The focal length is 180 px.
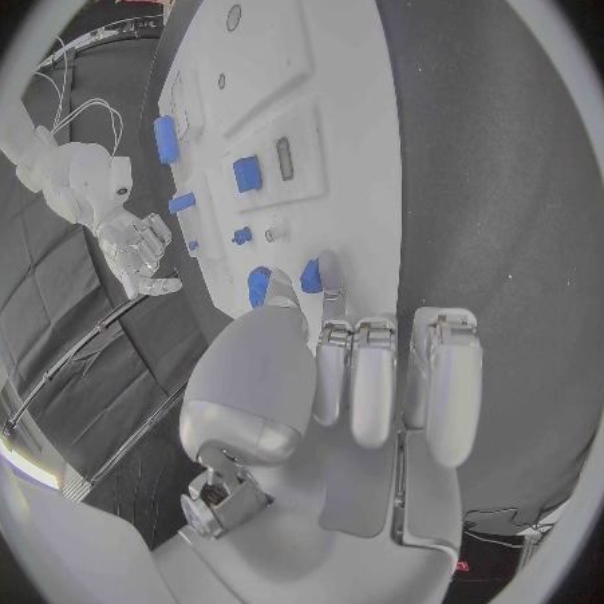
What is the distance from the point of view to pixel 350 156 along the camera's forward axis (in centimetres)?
9.7

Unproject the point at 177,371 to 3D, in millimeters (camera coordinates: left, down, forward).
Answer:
(728, 331, 897)

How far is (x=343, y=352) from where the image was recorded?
0.260ft

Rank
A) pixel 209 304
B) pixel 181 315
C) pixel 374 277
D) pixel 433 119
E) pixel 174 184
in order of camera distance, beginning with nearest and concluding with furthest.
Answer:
pixel 433 119 < pixel 374 277 < pixel 174 184 < pixel 209 304 < pixel 181 315

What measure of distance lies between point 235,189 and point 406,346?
20.0 cm

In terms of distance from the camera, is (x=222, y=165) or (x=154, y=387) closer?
(x=222, y=165)

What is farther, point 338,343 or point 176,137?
point 176,137

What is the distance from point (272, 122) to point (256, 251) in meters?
0.12

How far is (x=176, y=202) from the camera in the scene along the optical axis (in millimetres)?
207

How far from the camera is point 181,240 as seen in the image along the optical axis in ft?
1.40

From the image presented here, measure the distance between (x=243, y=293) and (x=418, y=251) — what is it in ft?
0.80

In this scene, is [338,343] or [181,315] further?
[181,315]

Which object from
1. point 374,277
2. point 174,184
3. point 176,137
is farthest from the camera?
point 174,184

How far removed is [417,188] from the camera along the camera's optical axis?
0.09 meters

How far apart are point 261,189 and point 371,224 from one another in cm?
9.6

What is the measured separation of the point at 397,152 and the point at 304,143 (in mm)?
60

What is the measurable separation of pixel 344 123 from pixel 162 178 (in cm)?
51.5

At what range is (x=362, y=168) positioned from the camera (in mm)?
97

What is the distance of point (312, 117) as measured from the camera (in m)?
0.10

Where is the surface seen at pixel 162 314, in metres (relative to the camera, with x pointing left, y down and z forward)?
(0.720, 0.054, 0.783)

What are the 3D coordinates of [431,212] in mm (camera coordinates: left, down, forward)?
(-76, -42, 86)

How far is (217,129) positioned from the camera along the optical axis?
0.15 meters

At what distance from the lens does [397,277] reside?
0.373 feet
